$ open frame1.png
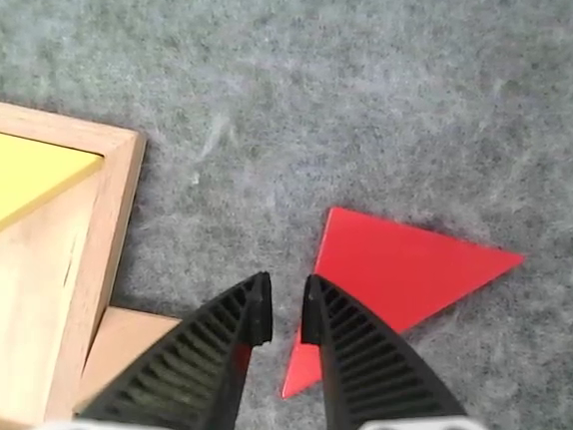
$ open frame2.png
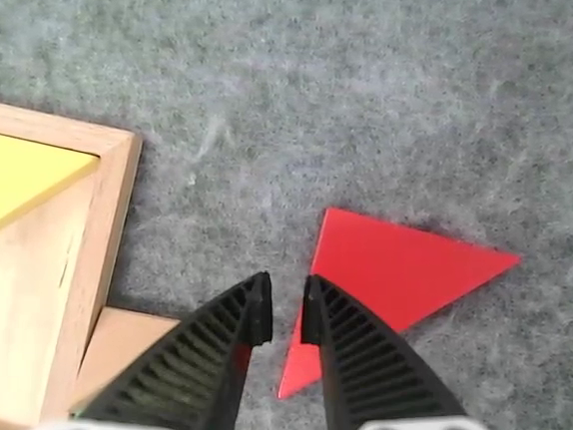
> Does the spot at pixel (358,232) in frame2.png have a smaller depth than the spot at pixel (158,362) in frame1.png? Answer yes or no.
no
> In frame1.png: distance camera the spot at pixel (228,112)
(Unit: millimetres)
approximately 167 millimeters
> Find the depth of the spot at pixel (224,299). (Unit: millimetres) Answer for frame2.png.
approximately 119 millimeters
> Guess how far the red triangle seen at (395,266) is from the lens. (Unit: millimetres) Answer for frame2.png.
approximately 152 millimeters
